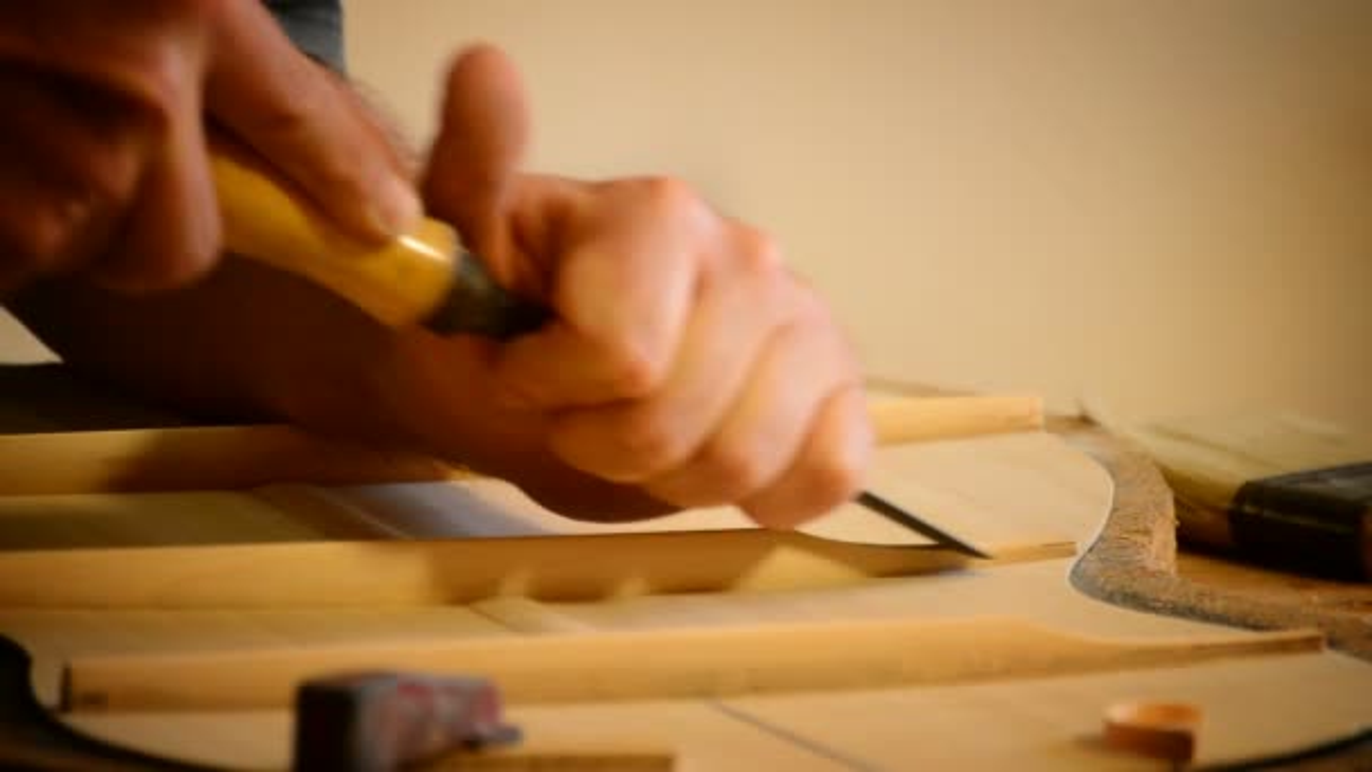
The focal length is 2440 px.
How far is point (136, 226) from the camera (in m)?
0.612
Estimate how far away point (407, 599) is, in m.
0.744
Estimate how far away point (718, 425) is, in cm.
75.0
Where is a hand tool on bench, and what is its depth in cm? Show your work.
Location: (400, 272)
Edges: (217, 190), (982, 556)
Apparent size = sqrt((982 - 217)**2 + (556 - 190)**2) = 848 px
Physical size ~ 24.0 cm
Distance = focal length * physical size / apparent size = 2440 * 24.0 / 848 = 69.1 cm
